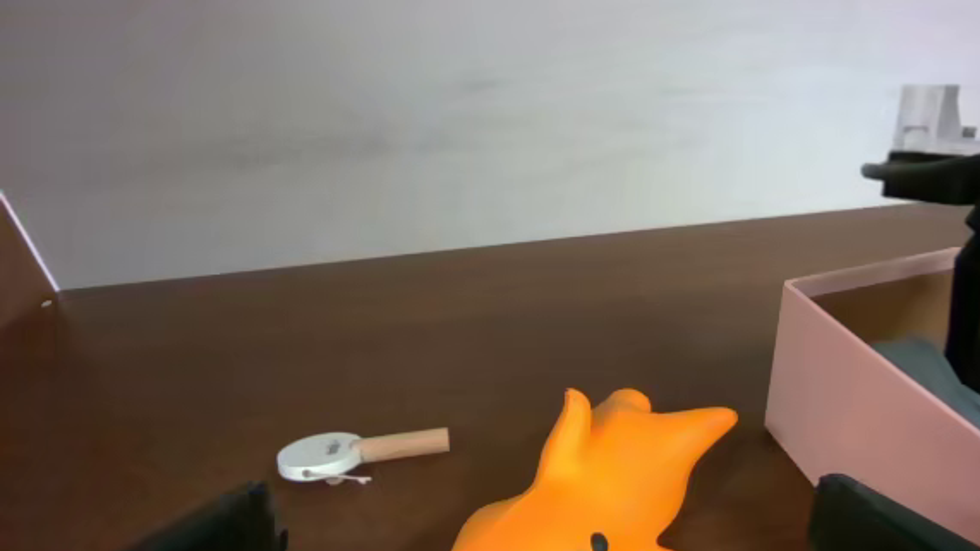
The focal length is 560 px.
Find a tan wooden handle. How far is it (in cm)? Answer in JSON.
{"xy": [417, 443], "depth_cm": 34.1}
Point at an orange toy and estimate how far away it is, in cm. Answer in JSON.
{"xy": [555, 543], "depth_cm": 21.4}
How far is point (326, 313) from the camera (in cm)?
52.2
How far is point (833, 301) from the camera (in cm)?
29.3
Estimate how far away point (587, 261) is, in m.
0.56
